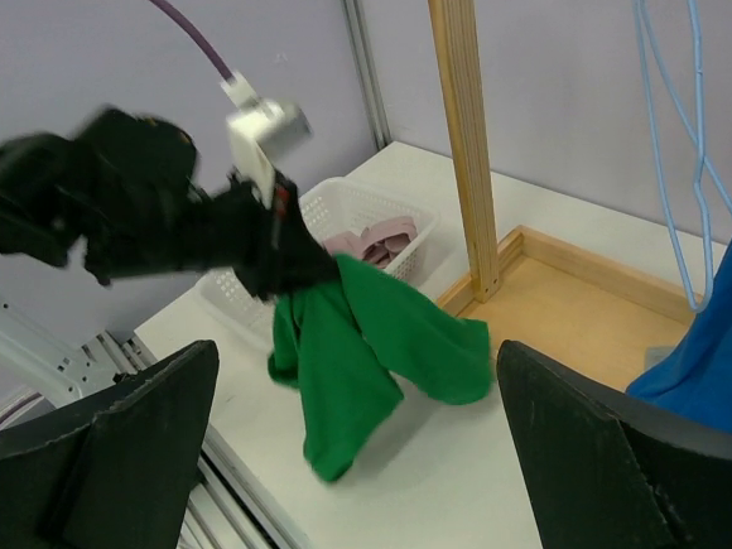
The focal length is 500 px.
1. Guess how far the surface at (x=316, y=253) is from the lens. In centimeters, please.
The depth is 44 cm.
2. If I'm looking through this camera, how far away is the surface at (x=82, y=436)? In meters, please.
It's 0.08 m away.
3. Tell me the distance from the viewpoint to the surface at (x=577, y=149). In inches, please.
33 in from the camera.
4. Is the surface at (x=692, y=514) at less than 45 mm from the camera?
nope
